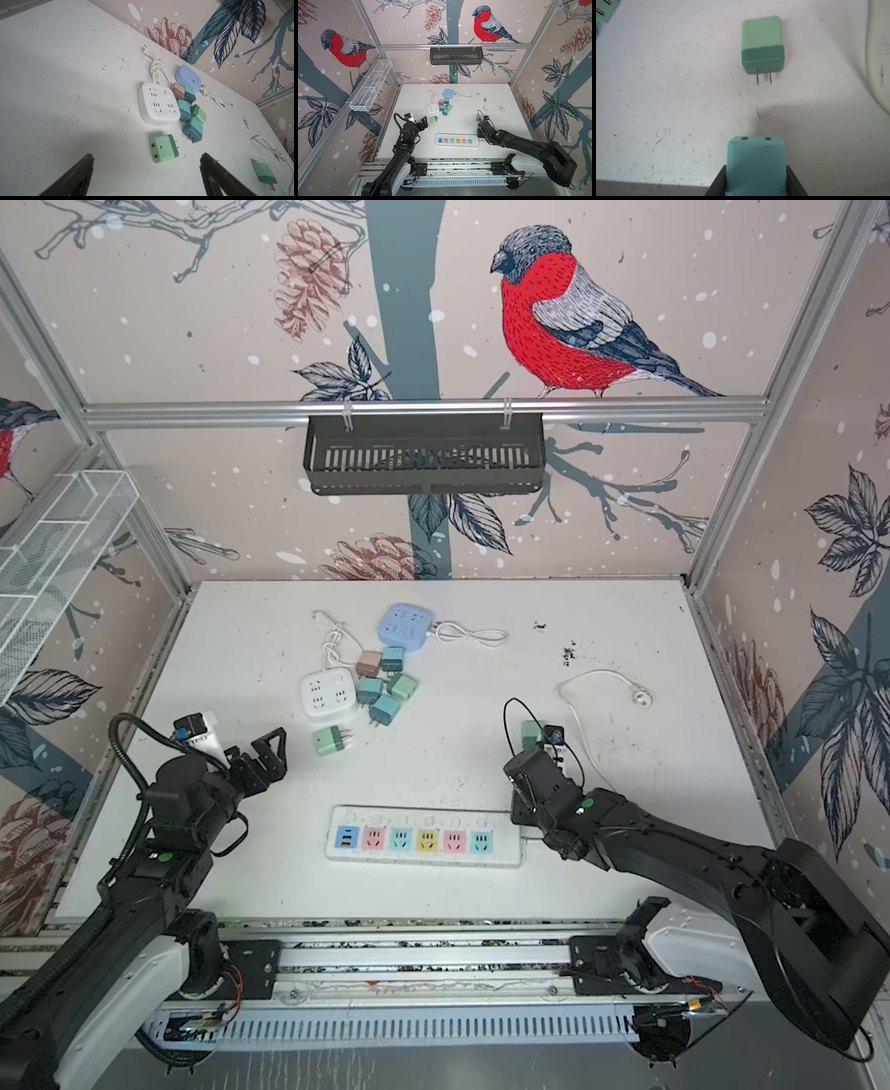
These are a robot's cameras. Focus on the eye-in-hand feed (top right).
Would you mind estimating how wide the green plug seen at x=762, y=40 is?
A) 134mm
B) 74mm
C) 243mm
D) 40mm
D)
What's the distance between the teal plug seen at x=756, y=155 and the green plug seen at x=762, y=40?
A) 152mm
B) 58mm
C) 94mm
C)
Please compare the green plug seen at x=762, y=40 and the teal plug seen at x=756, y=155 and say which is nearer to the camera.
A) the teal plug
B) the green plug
A)
